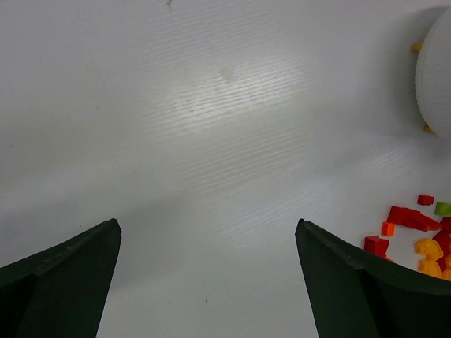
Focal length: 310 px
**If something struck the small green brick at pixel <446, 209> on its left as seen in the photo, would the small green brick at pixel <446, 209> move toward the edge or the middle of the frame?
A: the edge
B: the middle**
A: the edge

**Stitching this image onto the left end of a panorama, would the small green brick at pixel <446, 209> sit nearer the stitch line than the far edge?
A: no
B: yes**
B: yes

